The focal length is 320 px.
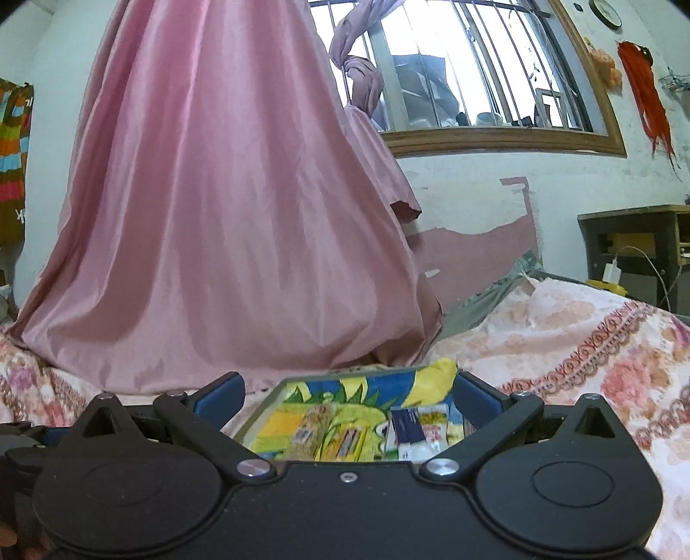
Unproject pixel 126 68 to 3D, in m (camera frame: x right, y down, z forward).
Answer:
(-0.719, -0.743, 0.654)

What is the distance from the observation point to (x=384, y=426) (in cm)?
48.3

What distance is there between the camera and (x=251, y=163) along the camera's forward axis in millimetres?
704

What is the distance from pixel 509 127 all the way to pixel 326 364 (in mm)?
891

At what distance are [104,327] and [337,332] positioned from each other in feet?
1.995

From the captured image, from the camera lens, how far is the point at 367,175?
1.955 feet

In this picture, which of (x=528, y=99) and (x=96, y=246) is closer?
(x=96, y=246)

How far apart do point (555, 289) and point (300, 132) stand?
0.674 m

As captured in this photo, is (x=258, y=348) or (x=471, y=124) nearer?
(x=258, y=348)

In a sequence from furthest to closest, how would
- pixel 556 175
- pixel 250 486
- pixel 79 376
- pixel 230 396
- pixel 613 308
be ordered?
pixel 556 175, pixel 79 376, pixel 613 308, pixel 230 396, pixel 250 486

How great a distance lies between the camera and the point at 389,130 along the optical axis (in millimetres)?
837

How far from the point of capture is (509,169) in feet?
2.715

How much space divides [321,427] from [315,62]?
30.62 inches

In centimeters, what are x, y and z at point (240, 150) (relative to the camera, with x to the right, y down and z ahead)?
(-26.0, -35.6, 69.7)

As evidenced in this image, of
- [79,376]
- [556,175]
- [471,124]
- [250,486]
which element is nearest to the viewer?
[250,486]

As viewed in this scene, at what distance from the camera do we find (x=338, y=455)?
0.412 m

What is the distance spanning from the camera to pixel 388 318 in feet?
2.315

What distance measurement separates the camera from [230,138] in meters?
0.691

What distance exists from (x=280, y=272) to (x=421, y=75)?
77.1cm

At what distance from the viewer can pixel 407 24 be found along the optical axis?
32.35 inches

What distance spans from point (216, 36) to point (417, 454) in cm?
111.2

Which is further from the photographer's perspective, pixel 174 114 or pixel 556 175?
pixel 556 175

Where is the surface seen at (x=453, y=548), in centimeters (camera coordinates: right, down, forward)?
(1.6, 3.8, 3.6)
